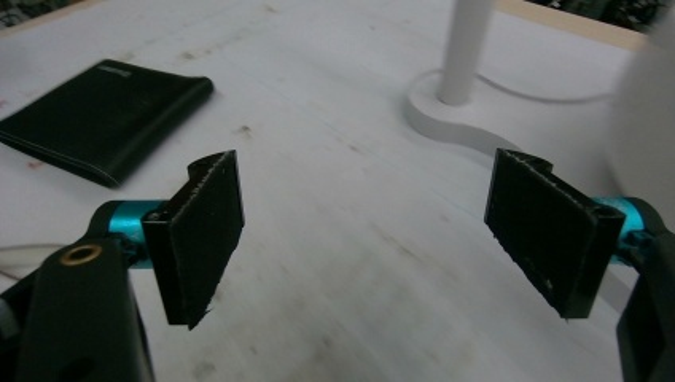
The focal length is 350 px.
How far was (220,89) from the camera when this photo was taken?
0.855 ft

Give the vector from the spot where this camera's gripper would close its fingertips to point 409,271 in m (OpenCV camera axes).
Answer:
(0.025, 0.031, 0.047)

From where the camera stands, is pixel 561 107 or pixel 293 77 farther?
pixel 293 77

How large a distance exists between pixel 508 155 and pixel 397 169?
0.327 ft

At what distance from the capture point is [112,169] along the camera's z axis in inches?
7.78

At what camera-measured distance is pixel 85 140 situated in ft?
0.693

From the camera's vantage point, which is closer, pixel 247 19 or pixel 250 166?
pixel 250 166

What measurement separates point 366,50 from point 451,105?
104 millimetres

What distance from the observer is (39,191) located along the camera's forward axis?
0.681ft

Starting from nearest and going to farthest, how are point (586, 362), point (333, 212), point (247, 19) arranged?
point (586, 362) < point (333, 212) < point (247, 19)

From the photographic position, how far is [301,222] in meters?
0.180

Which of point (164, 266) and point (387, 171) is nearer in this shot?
point (164, 266)

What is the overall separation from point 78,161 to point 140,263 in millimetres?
164

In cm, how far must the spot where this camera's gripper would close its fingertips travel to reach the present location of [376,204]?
7.2

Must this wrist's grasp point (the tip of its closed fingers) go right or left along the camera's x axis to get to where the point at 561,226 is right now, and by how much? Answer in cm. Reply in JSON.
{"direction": "right", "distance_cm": 4.3}

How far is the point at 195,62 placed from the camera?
287mm

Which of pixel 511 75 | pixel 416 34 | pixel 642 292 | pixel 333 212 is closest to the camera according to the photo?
pixel 642 292

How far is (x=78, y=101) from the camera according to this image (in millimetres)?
239

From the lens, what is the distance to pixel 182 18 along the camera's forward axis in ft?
1.129

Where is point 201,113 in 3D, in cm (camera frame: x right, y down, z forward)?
(-9.6, -5.4, 24.4)

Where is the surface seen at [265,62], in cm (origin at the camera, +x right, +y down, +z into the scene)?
(-5.8, -10.3, 27.9)

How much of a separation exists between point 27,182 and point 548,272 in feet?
0.909

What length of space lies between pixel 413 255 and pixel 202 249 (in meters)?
0.106

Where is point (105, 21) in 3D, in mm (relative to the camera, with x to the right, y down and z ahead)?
(-237, -173, 352)

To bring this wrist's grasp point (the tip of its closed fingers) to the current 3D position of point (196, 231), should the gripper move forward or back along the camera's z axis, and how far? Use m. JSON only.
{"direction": "back", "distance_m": 0.032}

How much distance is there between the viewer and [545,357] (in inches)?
5.23

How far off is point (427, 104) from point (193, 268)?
0.575ft
